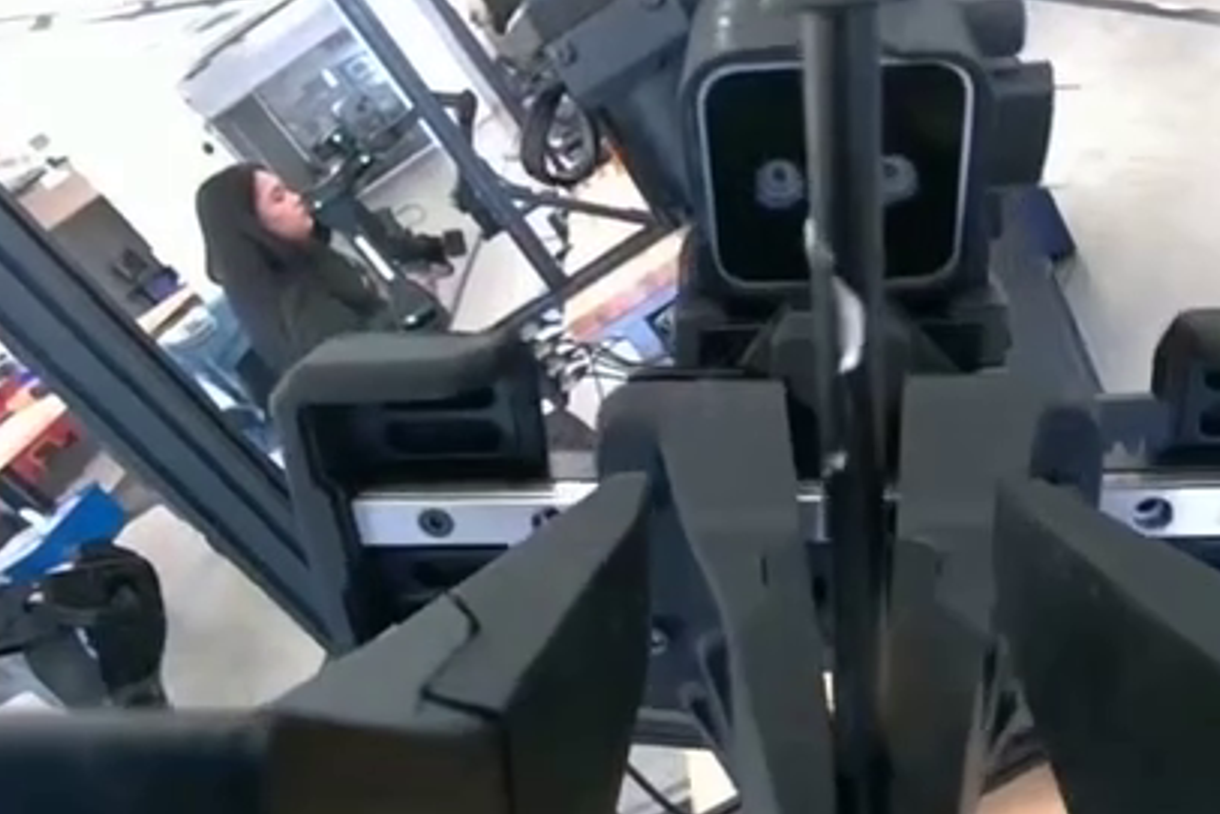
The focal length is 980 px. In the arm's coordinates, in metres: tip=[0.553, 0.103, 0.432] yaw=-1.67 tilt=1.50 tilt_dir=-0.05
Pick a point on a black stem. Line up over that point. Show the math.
Black stem: at (863, 809)
Going straight down, the gripper lands at: (921, 632)
Error right in the picture ~ -0.011 m
Error up in the picture ~ -0.018 m
Picture right, in the arm's axes = (cos(yaw), sin(yaw)) = (cos(-1.67), sin(-1.67)) = (-0.099, -0.995)
Picture up, in the arm's axes = (-sin(yaw), cos(yaw)) = (0.995, -0.099)
Move = error right * picture right + error up * picture up = -0.011 * (-0.099, -0.995) + (-0.018) * (0.995, -0.099) = (-0.017, 0.013) m
Goal = tip + move = (0.553, 0.103) + (-0.017, 0.013) = (0.536, 0.116) m
Distance to move = sqrt((-0.017)**2 + 0.013**2) = 0.021 m
Lined up before moving (within 0.02 m)? 0.021 >= 0.02, so no
